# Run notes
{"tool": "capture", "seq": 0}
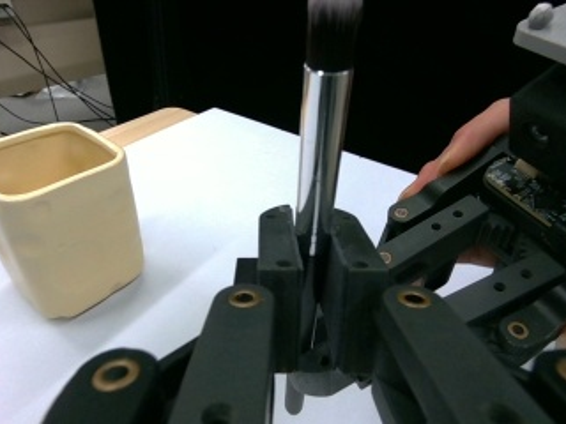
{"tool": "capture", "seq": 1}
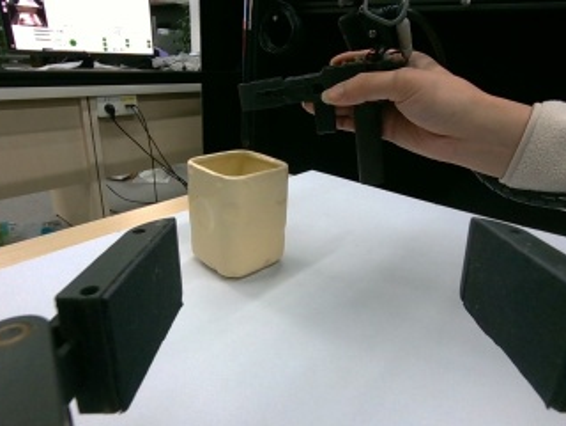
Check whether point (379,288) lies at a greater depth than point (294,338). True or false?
True.
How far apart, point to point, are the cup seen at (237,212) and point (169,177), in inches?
Approximately 63.2 inches.
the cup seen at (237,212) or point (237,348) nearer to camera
Point (237,348) is closer to the camera.
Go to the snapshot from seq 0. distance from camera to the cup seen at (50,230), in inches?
8.6 inches.
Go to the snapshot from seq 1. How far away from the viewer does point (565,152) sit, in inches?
It's about 10.8 inches away.
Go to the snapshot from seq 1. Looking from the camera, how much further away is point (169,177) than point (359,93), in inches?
61.7 inches farther.
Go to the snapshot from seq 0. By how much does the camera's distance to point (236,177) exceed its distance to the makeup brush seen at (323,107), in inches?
by 14.4 inches
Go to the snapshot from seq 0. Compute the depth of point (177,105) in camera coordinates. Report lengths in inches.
I'd say 55.5 inches.
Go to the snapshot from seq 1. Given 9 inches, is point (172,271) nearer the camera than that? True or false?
True.
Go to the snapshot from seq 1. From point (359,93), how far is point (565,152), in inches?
The distance is about 6.2 inches.
